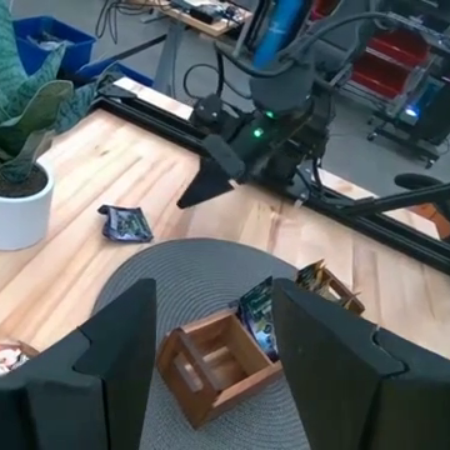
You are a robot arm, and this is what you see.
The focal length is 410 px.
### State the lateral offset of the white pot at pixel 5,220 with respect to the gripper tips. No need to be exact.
197 millimetres left

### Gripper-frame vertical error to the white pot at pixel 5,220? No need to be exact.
83 millimetres down

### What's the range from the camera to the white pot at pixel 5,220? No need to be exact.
about 430 millimetres

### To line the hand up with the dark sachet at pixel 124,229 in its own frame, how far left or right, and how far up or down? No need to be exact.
85 millimetres left / 129 millimetres down

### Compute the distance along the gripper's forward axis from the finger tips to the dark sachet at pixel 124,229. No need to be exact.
about 409 millimetres

